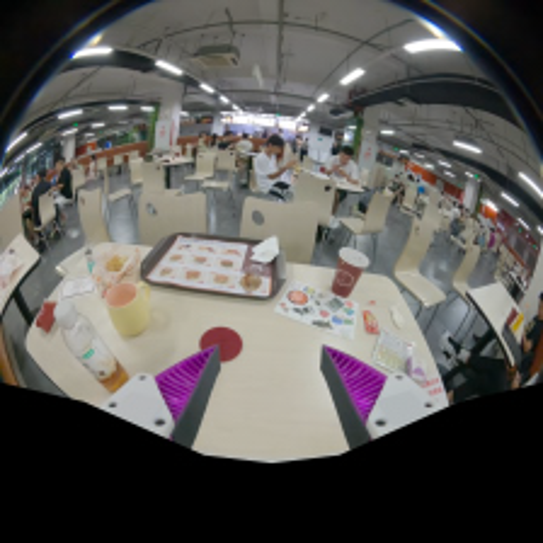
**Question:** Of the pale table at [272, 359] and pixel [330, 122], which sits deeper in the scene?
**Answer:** Pixel [330, 122].

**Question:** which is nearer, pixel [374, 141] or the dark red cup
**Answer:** The dark red cup.

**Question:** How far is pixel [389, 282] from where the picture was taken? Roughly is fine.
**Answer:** Around 693 millimetres.

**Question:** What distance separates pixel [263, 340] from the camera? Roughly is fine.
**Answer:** Around 440 millimetres.

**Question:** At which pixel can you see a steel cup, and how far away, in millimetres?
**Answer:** No steel cup in view.

